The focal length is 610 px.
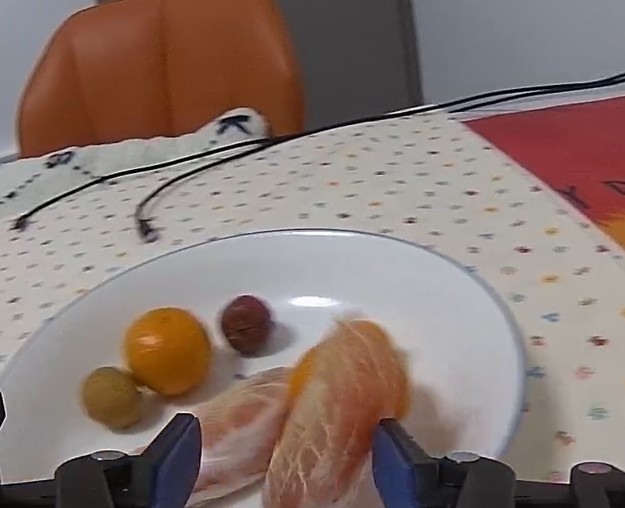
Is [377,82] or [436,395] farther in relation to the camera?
[377,82]

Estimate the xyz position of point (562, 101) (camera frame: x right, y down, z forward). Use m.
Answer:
(0.247, -0.152, 0.555)

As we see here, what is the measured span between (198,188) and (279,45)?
0.393 metres

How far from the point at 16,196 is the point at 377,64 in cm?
125.3

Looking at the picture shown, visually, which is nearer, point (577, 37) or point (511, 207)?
point (511, 207)

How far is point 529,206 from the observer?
0.375 m

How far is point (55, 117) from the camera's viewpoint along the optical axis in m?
0.903

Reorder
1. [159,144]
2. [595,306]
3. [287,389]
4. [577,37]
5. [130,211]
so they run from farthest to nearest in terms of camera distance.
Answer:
1. [577,37]
2. [159,144]
3. [130,211]
4. [595,306]
5. [287,389]

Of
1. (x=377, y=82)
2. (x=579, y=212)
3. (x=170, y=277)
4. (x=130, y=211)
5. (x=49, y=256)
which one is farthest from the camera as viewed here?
(x=377, y=82)

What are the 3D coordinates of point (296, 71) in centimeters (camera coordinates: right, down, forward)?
(-2.0, -24.8, 80.5)

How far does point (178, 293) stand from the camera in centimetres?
29.7

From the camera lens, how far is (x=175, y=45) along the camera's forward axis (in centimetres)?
90.8

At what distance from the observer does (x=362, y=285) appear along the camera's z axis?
285 millimetres

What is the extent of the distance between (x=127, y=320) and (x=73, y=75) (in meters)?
0.767

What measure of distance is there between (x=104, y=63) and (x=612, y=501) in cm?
97.9

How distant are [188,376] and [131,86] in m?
0.785

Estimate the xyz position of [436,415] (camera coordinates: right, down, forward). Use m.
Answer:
(0.046, 0.059, 0.216)

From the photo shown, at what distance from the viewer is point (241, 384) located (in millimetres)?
240

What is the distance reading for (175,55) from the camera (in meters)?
0.913

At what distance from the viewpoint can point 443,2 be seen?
1521 millimetres

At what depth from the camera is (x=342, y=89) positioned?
1810mm

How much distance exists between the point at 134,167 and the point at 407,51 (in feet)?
3.967

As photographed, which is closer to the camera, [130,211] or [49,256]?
[49,256]
